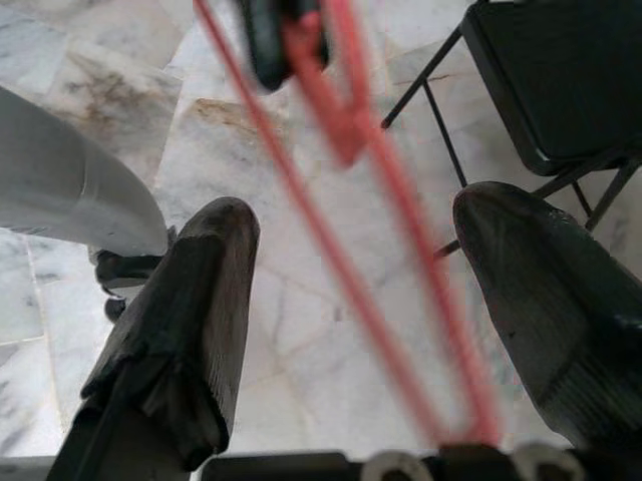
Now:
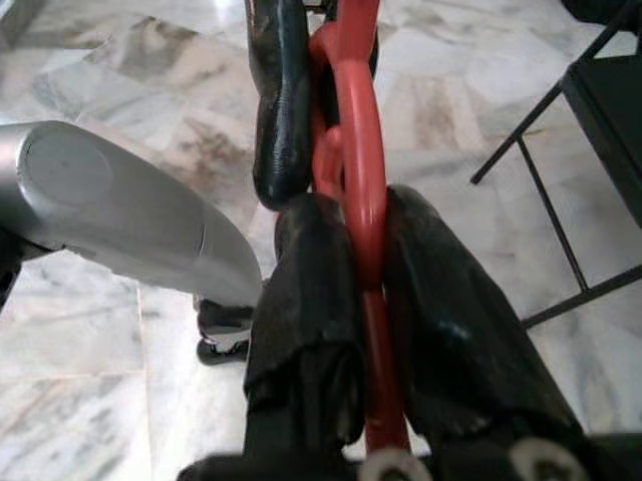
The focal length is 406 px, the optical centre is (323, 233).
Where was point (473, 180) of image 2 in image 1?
[384, 124]
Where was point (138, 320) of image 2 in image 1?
[32, 283]
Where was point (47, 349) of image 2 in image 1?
out of view
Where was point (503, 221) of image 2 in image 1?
[411, 165]
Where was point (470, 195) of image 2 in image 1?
[381, 139]
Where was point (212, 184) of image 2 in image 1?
[108, 132]
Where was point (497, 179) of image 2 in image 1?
[405, 124]
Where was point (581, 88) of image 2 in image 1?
[479, 32]
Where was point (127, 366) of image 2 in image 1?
[24, 334]
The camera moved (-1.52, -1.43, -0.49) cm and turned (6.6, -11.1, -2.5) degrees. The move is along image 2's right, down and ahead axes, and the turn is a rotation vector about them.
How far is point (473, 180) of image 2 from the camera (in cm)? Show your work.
In image 1: (384, 124)
Lens distortion: small
Without the rotation = (384, 124) rotated by (-6.6, 11.1, 2.5) degrees = (469, 173)
Disparity in y = 173 - 180 = -7 px, too small to triangulate
Depth: about 106.9 cm
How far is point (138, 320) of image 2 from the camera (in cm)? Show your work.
In image 1: (32, 283)
Lens distortion: small
Without the rotation = (32, 283) rotated by (-6.6, 11.1, 2.5) degrees = (131, 313)
Disparity in x = 131 - 138 = -7 px, too small to triangulate
Depth: about 85.4 cm
